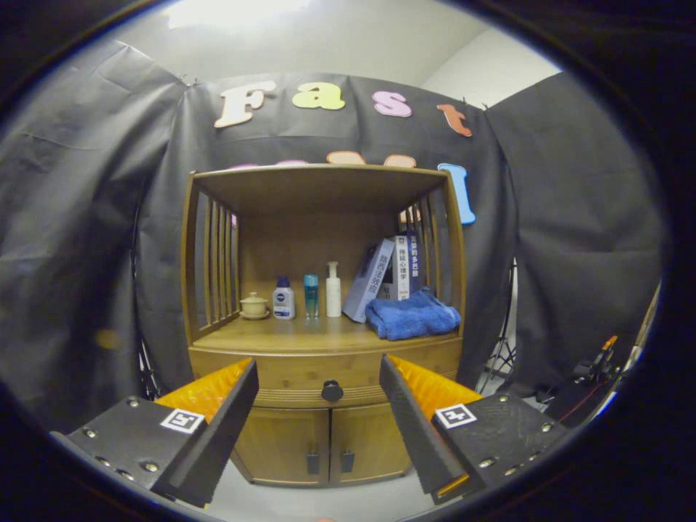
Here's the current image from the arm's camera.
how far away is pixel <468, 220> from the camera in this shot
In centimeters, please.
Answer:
Its depth is about 91.9 cm.
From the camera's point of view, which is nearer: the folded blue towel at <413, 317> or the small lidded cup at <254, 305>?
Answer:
The folded blue towel, by the look of it.
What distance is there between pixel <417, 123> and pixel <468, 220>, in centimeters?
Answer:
55.3 cm or so.
